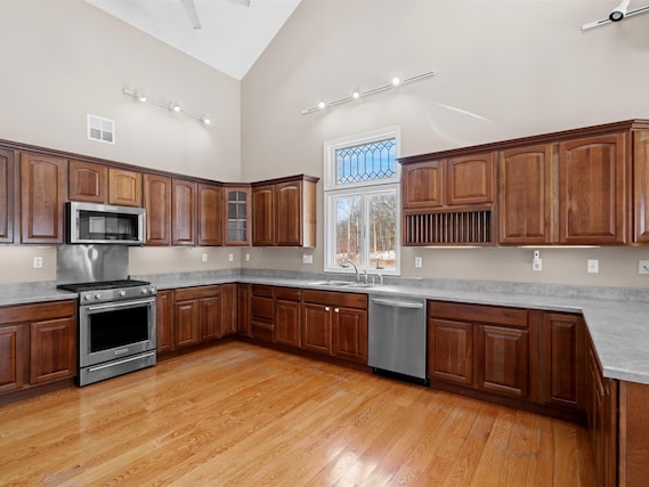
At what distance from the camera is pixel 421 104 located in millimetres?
4166

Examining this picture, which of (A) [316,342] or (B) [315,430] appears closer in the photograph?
(B) [315,430]

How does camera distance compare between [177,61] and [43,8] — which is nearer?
[43,8]

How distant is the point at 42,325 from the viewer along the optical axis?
317cm

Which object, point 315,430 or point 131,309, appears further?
point 131,309

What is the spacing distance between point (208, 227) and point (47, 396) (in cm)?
263

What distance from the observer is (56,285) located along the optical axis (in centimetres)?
376

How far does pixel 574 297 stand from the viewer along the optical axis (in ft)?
10.9

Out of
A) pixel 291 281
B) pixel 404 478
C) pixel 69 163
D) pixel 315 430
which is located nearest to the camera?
pixel 404 478

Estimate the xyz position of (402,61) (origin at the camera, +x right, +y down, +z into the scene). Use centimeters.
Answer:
(92, -218, 432)

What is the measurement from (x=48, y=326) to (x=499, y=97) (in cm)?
487

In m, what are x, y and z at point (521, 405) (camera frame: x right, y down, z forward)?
(1.65, 1.36, 3.07)

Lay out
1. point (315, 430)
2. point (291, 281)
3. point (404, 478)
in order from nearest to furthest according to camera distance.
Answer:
point (404, 478) < point (315, 430) < point (291, 281)

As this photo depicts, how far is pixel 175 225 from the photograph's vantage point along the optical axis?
4.64m

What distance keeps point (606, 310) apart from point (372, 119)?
10.3 ft

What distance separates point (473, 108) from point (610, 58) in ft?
3.68

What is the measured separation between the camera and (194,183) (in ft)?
16.0

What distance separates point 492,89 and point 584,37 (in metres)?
0.80

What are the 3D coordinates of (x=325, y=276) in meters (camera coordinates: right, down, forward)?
(0.01, 0.46, 4.98)

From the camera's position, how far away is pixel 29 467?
2169mm

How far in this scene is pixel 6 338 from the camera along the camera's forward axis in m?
2.96

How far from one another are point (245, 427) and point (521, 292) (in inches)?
110

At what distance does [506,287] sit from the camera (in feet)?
11.8
